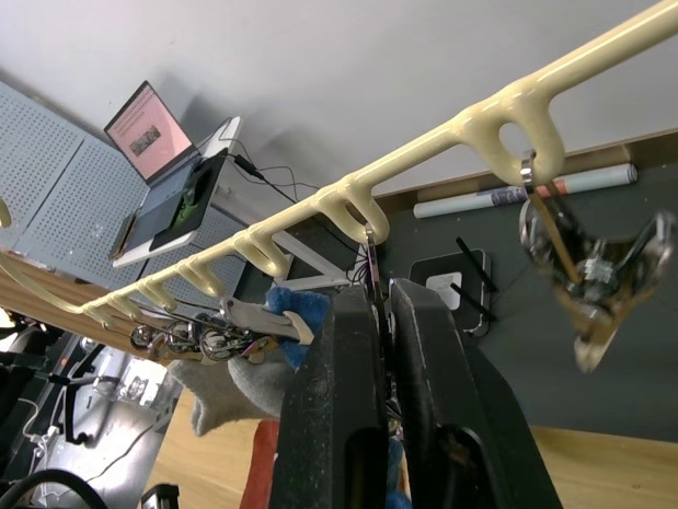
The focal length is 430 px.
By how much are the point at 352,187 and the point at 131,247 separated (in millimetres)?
1370

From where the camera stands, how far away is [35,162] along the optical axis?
1520mm

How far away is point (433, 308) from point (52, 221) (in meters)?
1.801

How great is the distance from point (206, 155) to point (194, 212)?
0.822 ft

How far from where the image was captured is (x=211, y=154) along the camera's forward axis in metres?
1.218

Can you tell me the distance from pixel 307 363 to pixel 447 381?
23mm

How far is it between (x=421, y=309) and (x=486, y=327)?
3.562ft

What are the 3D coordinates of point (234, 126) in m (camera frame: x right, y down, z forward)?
(-0.289, -0.357, 1.186)

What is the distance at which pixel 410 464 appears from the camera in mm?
68

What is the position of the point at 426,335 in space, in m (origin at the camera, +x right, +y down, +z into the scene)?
(0.015, 0.014, 0.074)

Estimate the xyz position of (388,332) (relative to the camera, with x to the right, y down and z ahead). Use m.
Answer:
(0.011, 0.017, 0.094)

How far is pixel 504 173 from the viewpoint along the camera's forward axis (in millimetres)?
98

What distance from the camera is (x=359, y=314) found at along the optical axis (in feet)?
0.264

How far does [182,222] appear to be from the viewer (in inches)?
43.56

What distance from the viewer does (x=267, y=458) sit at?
0.445m

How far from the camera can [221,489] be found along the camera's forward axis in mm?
469

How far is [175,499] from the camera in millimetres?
157

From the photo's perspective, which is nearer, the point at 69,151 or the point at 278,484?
the point at 278,484

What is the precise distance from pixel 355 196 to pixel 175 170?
137.7cm
